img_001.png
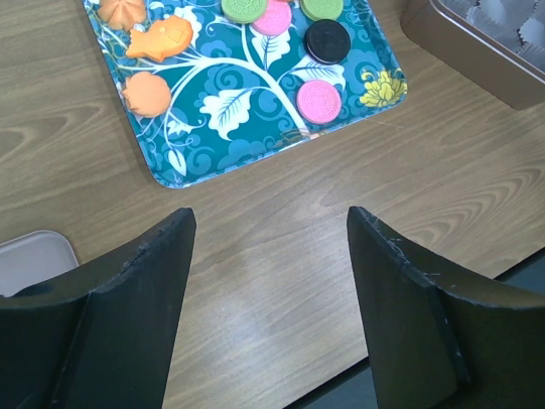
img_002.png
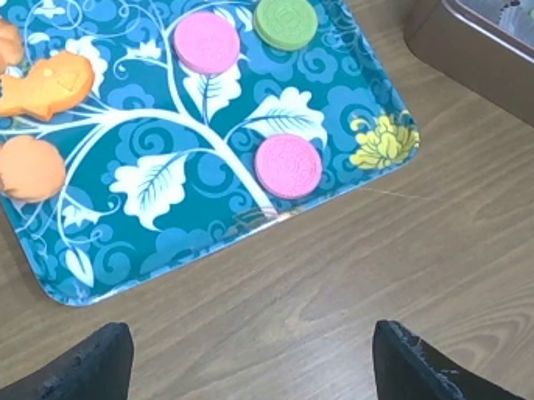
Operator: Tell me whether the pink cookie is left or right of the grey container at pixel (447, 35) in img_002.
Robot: left
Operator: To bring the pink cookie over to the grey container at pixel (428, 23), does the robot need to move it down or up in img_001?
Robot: up
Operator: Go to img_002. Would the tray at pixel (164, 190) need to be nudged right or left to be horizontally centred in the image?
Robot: right
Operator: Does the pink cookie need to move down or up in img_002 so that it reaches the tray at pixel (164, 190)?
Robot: down
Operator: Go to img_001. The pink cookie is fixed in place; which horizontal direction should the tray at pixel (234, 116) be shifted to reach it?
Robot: right
